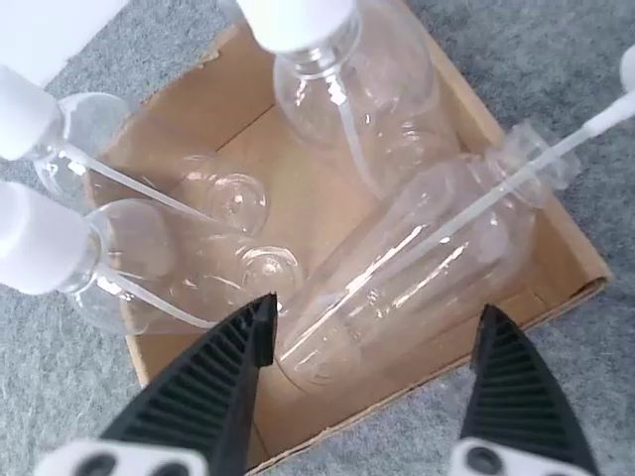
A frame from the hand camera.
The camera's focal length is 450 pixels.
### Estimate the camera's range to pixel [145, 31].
About 329 millimeters.

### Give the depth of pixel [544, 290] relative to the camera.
About 163 millimeters.

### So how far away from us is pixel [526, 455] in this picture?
About 76 millimeters.

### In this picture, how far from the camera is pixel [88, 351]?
About 291 millimeters.

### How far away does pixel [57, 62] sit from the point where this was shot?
About 340 millimeters.

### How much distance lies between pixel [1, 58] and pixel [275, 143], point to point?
About 230 millimeters.

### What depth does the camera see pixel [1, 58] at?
About 315 millimeters.

